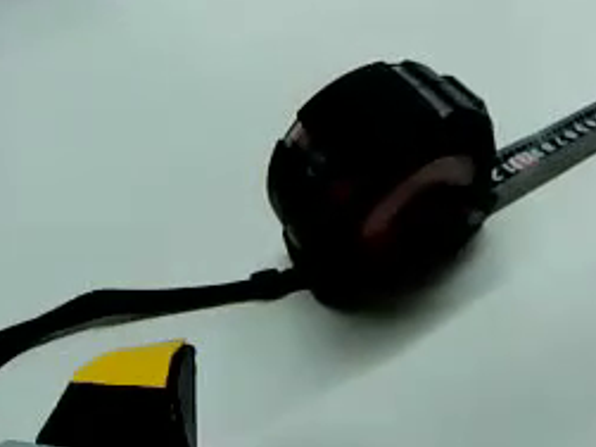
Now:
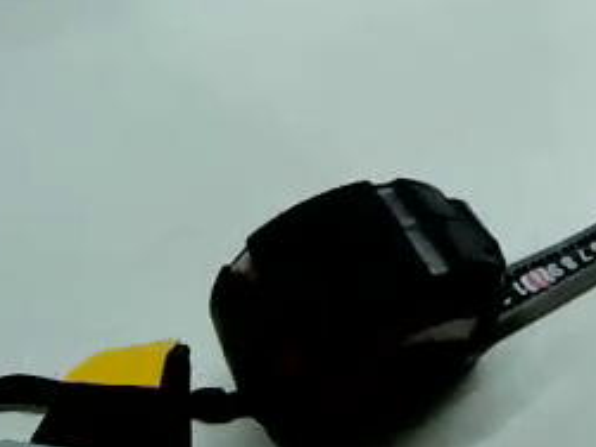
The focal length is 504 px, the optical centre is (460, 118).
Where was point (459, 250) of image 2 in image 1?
[457, 102]
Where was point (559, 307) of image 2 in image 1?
[543, 184]
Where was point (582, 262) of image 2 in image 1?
[559, 146]
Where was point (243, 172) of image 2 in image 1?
[263, 107]
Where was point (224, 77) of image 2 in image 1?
[232, 37]
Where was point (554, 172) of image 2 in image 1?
[527, 84]
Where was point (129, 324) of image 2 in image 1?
[183, 237]
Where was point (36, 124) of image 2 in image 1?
[69, 98]
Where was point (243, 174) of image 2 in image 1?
[264, 109]
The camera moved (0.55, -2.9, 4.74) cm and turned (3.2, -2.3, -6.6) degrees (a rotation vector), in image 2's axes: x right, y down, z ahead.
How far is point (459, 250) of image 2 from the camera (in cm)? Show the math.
Same point in image 1: (457, 102)
Lens distortion: small
With the camera's turn undone = (457, 102) rotated by (-3.2, 2.3, 6.6) degrees = (477, 131)
Parallax in y = 131 − 250 = -119 px
Pixels from centre = 131 − 118 = 13 px
Depth = (focal length × move down − pixels from centre × move ahead) ÷ parallax = (504 × (-2.9) − 13 × 4.74) ÷ (-119) = (-1461.6 − 61.62) ÷ (-119) = -1523.22 ÷ (-119) = 12.8 cm
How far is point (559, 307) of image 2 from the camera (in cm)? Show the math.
Same point in image 1: (543, 184)
Lens distortion: too large to triangulate
Depth by eye ≈ 21.2 cm
